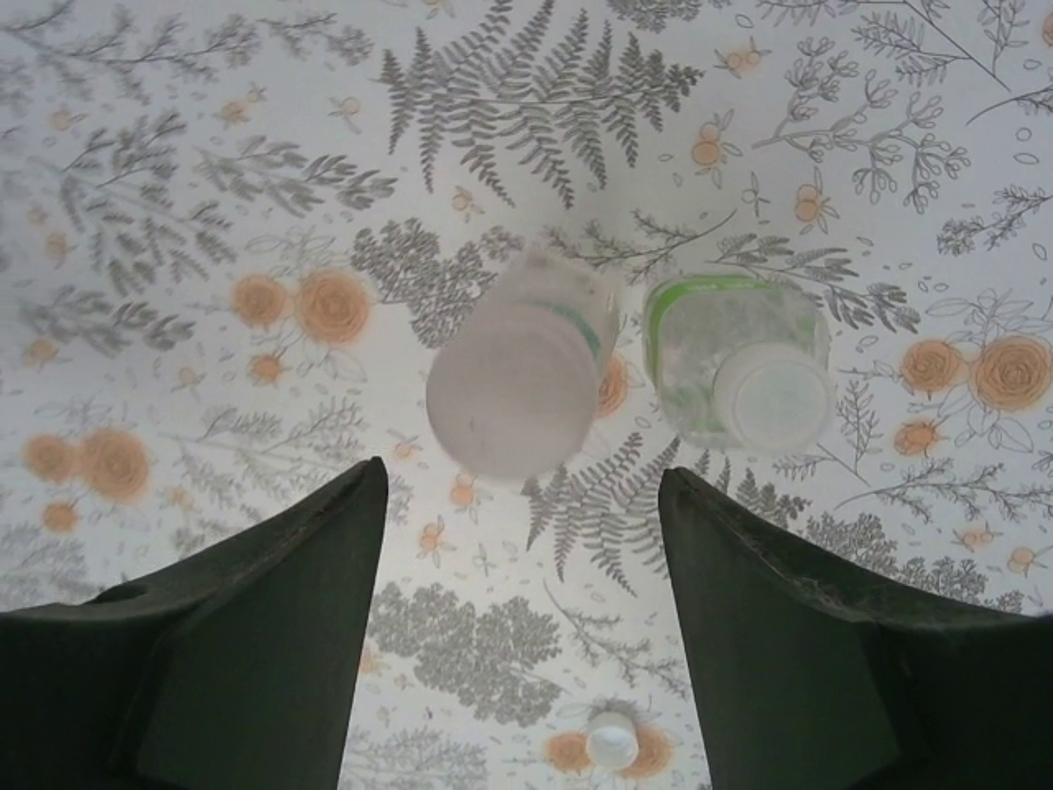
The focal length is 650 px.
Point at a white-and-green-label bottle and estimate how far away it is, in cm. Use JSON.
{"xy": [510, 387], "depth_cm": 14.7}
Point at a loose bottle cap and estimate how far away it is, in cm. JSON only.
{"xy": [611, 744], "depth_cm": 38.4}
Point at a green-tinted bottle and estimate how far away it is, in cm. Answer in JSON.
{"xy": [736, 362], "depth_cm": 18.8}
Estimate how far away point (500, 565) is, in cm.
38.1
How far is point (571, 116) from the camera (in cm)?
32.1
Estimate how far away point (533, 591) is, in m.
0.383
